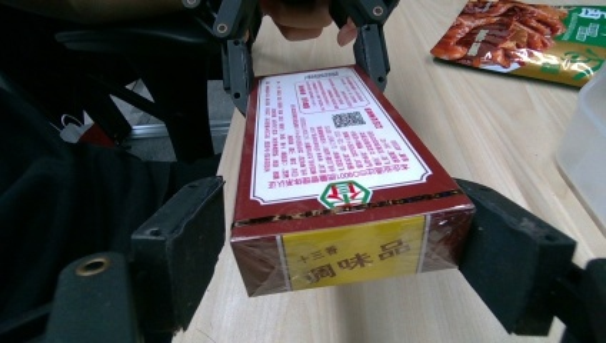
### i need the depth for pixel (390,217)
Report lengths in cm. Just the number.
8.3

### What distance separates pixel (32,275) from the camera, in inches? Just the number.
8.1

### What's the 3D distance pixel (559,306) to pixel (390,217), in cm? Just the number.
3.8

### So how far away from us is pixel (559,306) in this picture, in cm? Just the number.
6.1

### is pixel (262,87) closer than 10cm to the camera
no

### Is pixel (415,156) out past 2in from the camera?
yes

